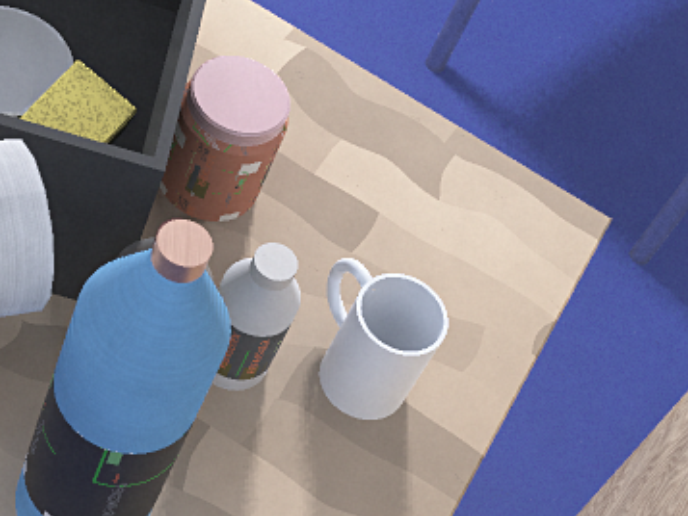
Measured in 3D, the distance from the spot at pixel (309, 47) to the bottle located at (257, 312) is 0.3 m.
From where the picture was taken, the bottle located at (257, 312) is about 1.2 m away.
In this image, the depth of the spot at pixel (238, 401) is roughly 1.3 m.
